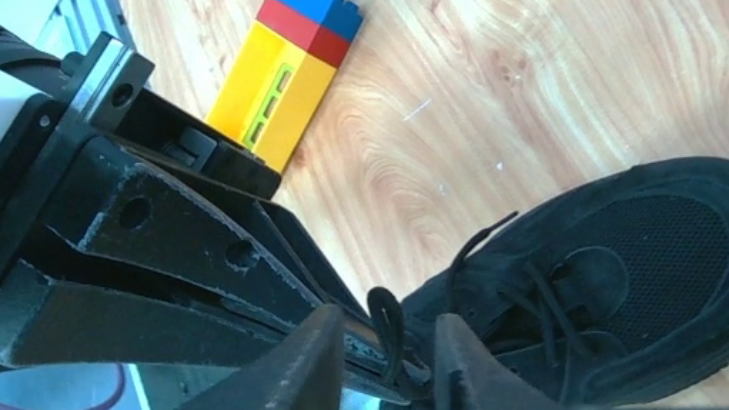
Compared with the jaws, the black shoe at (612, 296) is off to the right.
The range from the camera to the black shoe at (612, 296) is 23.5 centimetres.
